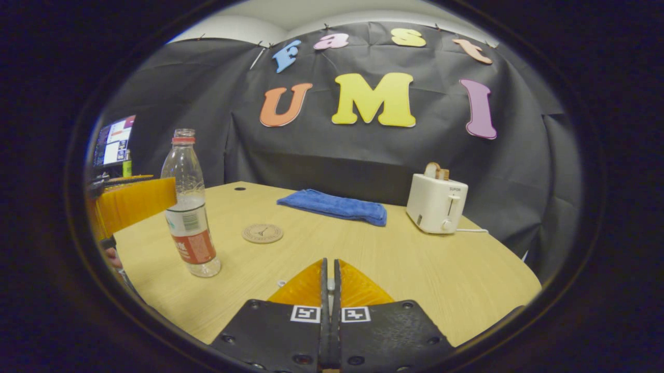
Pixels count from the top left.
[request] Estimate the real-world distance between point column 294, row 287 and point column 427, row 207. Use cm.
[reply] 41.4 centimeters
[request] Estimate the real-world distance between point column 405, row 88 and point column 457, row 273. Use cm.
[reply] 74.0 centimeters
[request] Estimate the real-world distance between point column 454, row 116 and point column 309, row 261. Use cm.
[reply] 71.4 centimeters
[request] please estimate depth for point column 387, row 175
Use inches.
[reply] 24.6 inches
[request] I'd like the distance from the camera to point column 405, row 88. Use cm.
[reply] 52.3 centimeters
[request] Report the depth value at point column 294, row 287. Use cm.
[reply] 9.1 centimeters
